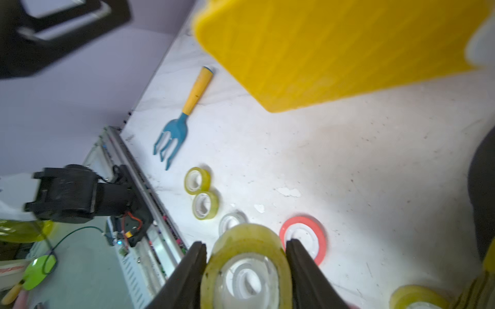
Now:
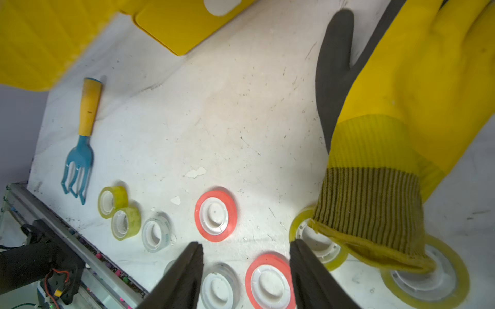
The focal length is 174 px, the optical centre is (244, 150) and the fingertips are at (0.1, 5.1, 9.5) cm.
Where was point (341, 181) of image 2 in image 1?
out of view
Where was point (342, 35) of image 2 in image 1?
out of view
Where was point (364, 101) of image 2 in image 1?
out of view
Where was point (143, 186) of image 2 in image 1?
[229, 180]
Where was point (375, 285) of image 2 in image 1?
out of view
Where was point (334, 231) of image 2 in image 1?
out of view
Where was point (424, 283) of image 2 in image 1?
out of view
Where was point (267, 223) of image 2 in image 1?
[360, 277]
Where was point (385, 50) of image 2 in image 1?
out of view
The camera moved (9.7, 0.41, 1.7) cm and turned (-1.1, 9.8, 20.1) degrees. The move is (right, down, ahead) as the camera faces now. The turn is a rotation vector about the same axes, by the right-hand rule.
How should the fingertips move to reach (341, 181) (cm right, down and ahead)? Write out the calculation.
Match in image 1: out of view, so can't triangulate
Depth ≈ 11.7 cm
Right of the camera = (x - centre x) × depth / focal length = (341 - 244) × 11.7 / 174 = 6.5 cm
Down from the camera = (y - centre y) × depth / focal length = (181 - 150) × 11.7 / 174 = 2.1 cm
From the fingertips = (right, down, depth) - fingertips = (6.5, 2.1, 11.7) - (0.1, 5.1, 9.5) = (6.4, -3.0, 2.2) cm
Would closing now pinch that exact spot? no
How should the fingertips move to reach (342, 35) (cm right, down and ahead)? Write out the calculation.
Match in image 1: out of view, so can't triangulate
Depth ≈ 15.3 cm
Right of the camera ≈ 8.6 cm
Down from the camera ≈ -9.5 cm
From the fingertips = (right, down, depth) - fingertips = (8.6, -9.5, 15.3) - (0.1, 5.1, 9.5) = (8.5, -14.6, 5.8) cm
Would closing now pinch that exact spot? no
